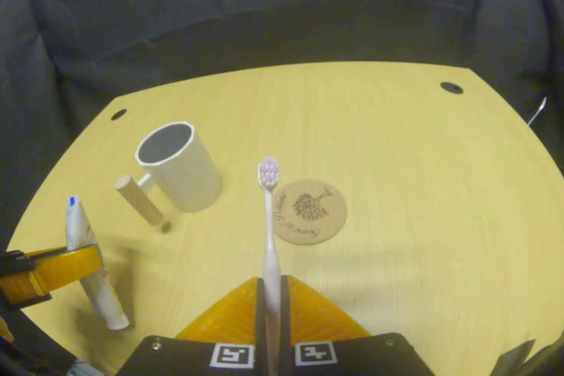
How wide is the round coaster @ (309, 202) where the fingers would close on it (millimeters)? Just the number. 90
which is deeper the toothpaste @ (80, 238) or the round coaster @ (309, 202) round coaster
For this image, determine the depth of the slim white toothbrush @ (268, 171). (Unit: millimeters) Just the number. 167
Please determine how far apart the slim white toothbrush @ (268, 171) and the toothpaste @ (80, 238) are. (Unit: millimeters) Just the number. 197
